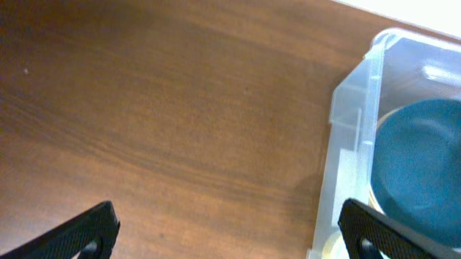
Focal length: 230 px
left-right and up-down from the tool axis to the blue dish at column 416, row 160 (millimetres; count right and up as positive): [294, -133]
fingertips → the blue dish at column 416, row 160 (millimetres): 401
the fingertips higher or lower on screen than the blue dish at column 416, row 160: lower
